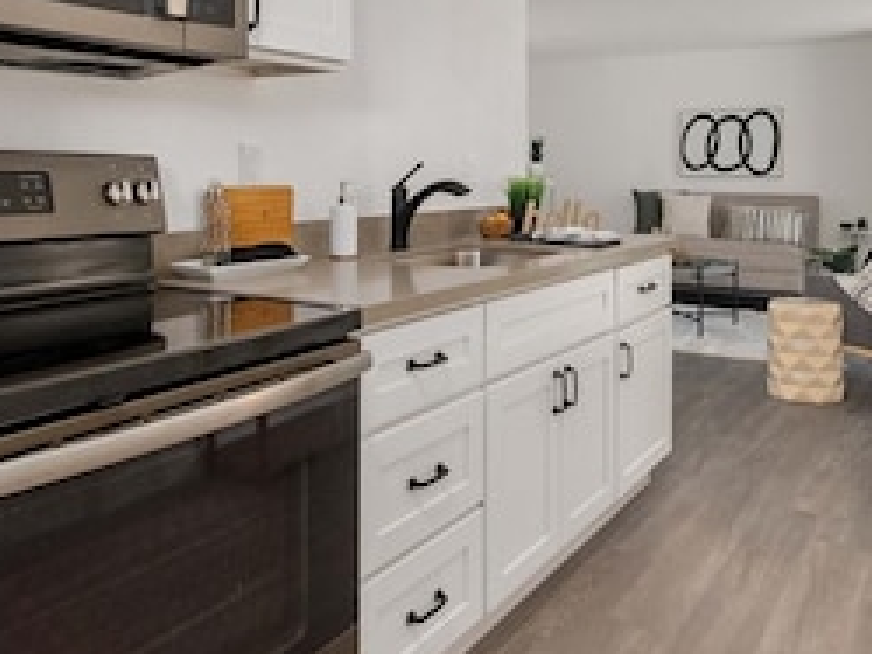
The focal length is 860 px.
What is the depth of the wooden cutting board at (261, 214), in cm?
218.8
